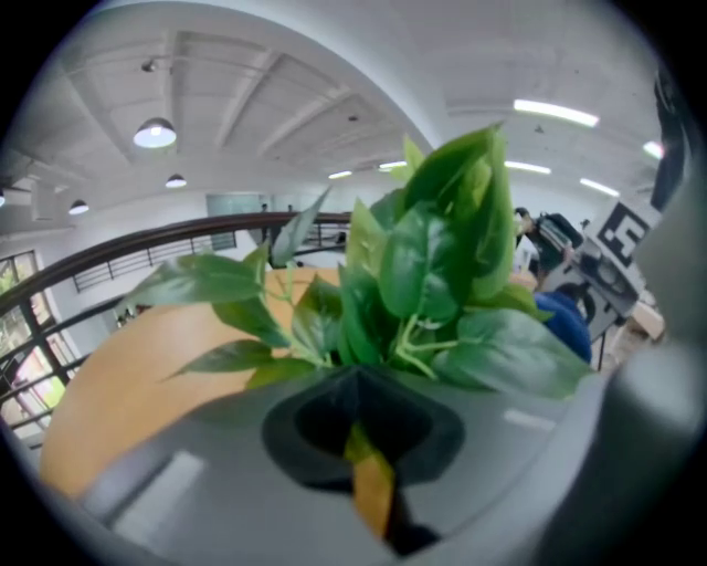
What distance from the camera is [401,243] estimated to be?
0.337 ft

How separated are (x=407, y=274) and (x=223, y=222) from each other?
0.821 m

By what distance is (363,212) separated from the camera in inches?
3.95

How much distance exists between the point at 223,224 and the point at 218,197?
5.187m

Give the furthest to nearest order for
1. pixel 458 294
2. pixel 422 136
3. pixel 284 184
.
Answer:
pixel 284 184, pixel 422 136, pixel 458 294

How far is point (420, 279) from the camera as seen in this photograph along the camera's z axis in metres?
0.103

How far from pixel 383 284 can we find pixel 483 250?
68mm

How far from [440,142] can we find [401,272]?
343.3 cm

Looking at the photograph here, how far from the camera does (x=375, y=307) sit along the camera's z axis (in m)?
0.118

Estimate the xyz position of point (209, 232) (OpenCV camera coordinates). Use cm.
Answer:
(-62.9, -22.3, 56.6)

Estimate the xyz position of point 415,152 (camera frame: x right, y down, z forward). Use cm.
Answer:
(5.3, -11.7, 12.0)

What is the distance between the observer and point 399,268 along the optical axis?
0.104 m

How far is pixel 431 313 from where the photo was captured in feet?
0.341

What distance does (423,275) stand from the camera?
0.103 metres

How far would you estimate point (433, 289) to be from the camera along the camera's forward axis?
4.04 inches

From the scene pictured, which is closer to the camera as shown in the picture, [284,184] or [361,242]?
[361,242]

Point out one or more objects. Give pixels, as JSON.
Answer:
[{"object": "lamp", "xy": [156, 134]}]

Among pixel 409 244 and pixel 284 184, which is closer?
pixel 409 244
